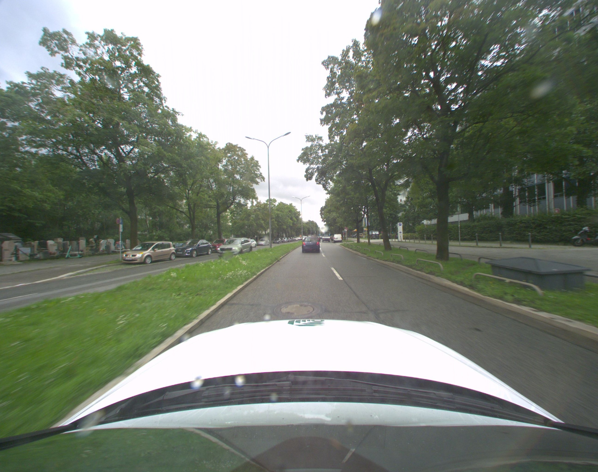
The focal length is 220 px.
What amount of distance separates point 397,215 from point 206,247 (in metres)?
52.3

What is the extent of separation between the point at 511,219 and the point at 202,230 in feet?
136

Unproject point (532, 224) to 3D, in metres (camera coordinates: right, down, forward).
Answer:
(17.34, -0.79, 16.92)

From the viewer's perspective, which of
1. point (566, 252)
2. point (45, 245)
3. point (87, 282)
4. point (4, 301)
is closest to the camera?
point (4, 301)

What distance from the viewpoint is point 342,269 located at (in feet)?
32.0

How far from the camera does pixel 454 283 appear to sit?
647 centimetres

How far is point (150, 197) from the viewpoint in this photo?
20829 mm

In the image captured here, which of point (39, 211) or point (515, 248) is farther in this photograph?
point (39, 211)

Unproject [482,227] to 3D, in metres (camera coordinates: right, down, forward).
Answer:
(17.94, -0.75, 22.36)

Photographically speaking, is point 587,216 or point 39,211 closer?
point 587,216

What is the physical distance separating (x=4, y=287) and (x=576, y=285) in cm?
1226

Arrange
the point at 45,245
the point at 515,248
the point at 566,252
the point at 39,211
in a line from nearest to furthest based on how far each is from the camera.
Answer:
the point at 566,252
the point at 515,248
the point at 45,245
the point at 39,211

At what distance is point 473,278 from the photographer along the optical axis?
6.29 meters

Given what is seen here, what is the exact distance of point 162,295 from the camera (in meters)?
5.40

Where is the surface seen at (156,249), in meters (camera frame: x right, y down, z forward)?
(-10.75, 1.05, 16.40)

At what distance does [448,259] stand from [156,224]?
41630mm

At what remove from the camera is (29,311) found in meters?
4.19

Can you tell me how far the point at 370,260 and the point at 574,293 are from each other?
9.02m

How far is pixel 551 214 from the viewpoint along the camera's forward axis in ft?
50.3

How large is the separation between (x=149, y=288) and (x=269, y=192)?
47.3ft

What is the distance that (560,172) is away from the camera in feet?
48.1

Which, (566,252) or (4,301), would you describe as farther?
(566,252)

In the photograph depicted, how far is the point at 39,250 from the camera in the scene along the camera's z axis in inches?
747
